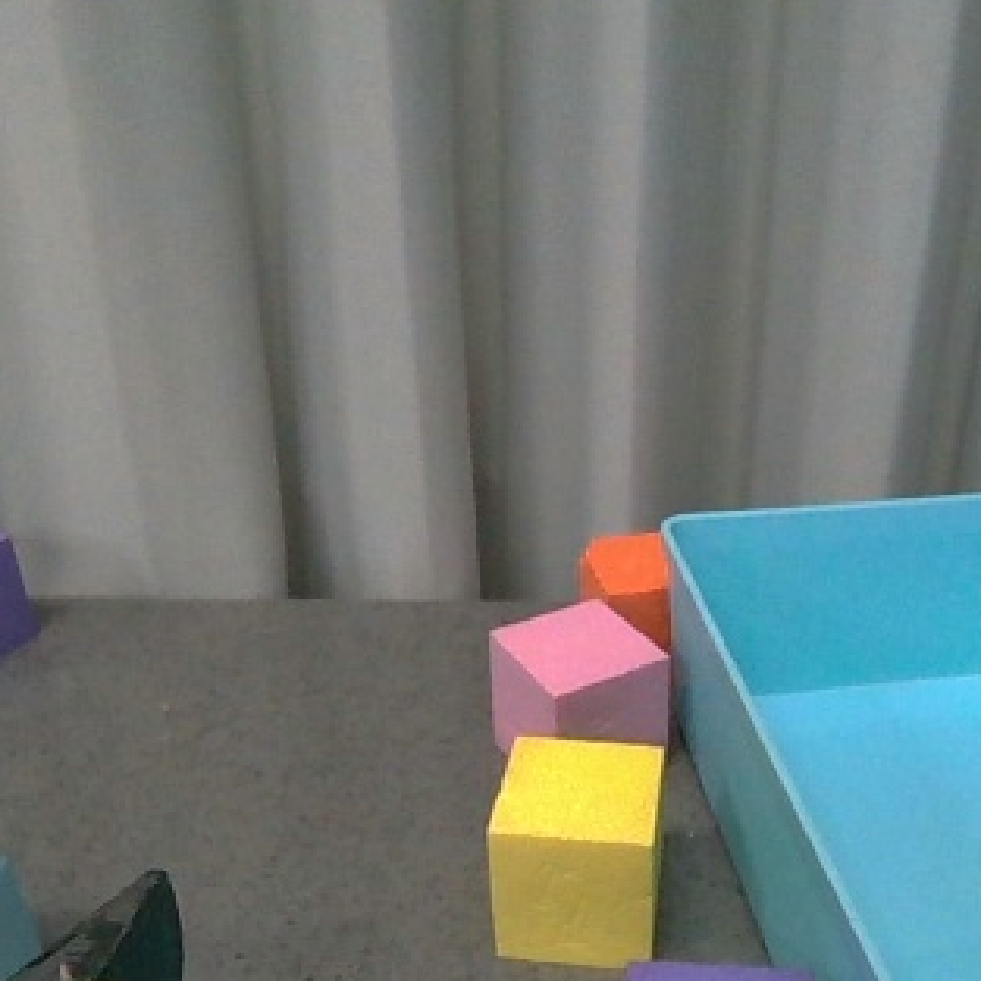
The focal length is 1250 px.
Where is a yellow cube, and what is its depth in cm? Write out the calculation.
Position in the image: (575, 828)
Edge pixels: (565, 963), (582, 741)
Span in pixels = sqrt((582 - 565)^2 + (963 - 741)^2) = 223 px
Real span ≈ 8.1 cm
Distance from the camera = focal length * real span / span in pixels = 1250 * 8.1 / 223 = 45.4 cm
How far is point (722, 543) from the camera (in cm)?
57.2
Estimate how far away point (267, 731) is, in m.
0.590
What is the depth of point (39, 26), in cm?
54.6
